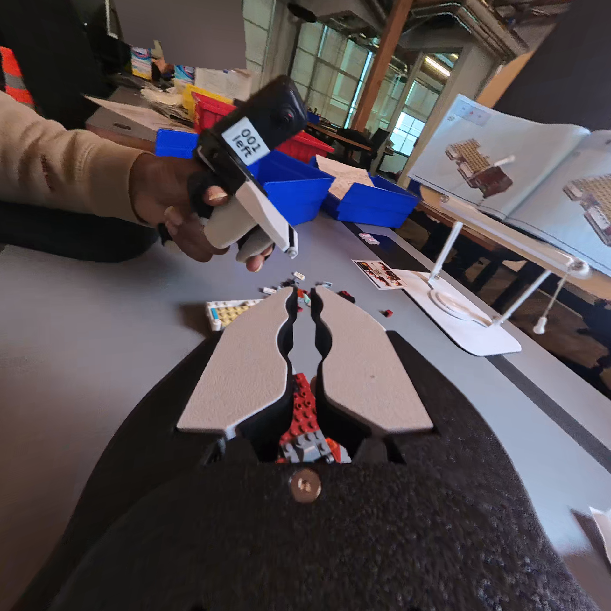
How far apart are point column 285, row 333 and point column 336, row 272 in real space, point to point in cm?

35.9 cm

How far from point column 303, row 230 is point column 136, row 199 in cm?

34.6 cm

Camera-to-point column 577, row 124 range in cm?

32.5 cm

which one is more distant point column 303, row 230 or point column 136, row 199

Point column 303, row 230

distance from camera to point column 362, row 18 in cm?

436.6 cm

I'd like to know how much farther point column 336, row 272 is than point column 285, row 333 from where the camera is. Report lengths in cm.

34.7 cm

